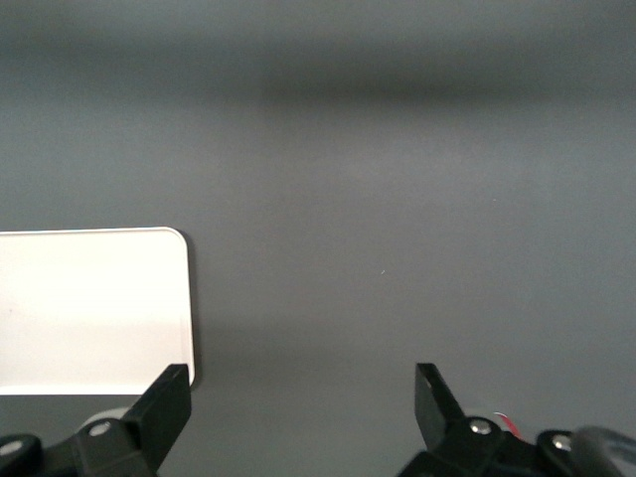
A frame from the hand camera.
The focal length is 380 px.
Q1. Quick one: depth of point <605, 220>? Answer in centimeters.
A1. Point <605, 220> sits about 57.1 centimeters away.

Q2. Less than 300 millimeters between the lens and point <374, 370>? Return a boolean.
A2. False

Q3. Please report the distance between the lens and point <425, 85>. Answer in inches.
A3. The camera is 22.5 inches from point <425, 85>.

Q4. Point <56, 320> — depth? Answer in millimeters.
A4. I'd estimate 611 millimeters.

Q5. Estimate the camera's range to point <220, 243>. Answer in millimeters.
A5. Around 596 millimeters.

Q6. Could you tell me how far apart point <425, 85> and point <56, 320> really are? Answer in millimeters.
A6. Estimated: 688 millimeters.

